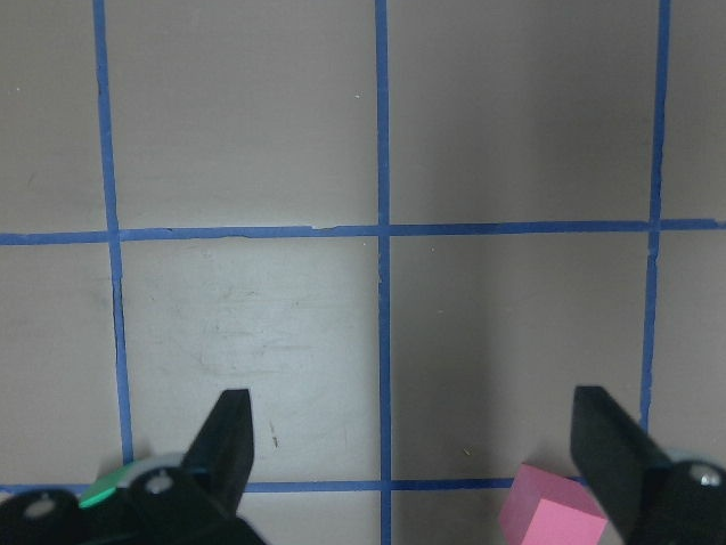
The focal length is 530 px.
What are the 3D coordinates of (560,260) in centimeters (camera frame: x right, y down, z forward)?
(17.6, -1.1, 47.4)

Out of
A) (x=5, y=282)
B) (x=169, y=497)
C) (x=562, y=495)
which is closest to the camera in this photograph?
(x=169, y=497)

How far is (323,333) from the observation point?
1.592 feet

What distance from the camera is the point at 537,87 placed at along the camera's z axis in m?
0.457

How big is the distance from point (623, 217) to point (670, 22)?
0.169 meters

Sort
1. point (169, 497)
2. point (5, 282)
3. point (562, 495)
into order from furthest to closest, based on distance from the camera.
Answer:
point (5, 282) > point (562, 495) > point (169, 497)

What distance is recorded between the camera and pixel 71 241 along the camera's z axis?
47.9 cm

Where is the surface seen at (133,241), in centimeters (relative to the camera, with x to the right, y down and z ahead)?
(-20.4, -2.8, 47.8)

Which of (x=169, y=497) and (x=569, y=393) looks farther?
(x=569, y=393)

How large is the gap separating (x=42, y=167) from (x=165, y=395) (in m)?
0.230

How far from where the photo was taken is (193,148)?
46.7 centimetres

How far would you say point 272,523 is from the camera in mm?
508

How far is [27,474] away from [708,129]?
69.6 centimetres

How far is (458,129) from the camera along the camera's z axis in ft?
1.515

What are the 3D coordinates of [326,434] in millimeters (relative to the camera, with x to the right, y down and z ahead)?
(-34, 151, 497)

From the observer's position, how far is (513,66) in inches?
17.91

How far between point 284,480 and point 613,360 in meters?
0.325

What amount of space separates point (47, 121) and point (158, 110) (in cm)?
9.9

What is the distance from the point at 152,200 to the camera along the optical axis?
47.3 centimetres

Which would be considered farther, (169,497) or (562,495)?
(562,495)

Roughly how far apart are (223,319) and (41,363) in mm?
174

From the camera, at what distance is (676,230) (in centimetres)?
46.9
